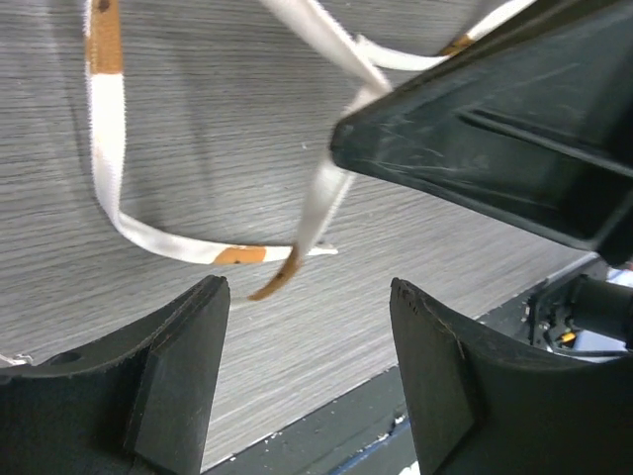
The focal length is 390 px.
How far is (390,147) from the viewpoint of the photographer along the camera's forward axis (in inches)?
4.28

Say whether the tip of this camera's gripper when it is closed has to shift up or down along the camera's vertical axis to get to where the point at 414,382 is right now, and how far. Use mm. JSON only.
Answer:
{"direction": "down", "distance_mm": 24}

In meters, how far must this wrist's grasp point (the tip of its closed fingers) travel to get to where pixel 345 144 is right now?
0.06

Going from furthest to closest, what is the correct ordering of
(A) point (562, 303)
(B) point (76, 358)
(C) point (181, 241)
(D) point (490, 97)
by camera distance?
(A) point (562, 303) > (C) point (181, 241) > (D) point (490, 97) > (B) point (76, 358)

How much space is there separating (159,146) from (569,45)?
0.513ft

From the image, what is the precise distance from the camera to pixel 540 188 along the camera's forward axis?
0.380 ft

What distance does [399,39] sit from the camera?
24.8 centimetres

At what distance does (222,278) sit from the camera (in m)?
0.15

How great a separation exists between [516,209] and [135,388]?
108mm

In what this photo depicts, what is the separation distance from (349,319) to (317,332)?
0.03m

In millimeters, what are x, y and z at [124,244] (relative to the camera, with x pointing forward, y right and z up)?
(174, -87, -2)

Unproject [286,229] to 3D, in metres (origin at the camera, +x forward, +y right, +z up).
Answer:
(0.224, -0.018, 0.006)

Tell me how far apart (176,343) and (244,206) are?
0.12 meters

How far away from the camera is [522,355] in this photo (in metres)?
0.07

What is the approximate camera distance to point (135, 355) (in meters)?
0.07

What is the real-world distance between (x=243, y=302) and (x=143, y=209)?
7.3 centimetres

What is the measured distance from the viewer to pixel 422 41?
0.26m

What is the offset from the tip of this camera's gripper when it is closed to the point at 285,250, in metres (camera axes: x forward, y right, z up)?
(0.072, -0.015, 0.012)

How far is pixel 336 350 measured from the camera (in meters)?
0.26

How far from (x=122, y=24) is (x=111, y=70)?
0.149 ft

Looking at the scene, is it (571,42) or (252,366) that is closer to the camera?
(571,42)

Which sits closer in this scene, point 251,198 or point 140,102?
point 140,102

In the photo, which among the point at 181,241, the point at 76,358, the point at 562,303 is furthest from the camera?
the point at 562,303

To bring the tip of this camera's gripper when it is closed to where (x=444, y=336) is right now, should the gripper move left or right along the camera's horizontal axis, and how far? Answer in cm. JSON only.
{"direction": "right", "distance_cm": 3.3}

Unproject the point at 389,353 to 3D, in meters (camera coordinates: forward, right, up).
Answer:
(0.298, 0.055, -0.088)

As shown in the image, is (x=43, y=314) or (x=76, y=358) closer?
(x=76, y=358)

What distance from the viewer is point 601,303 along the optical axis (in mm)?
436
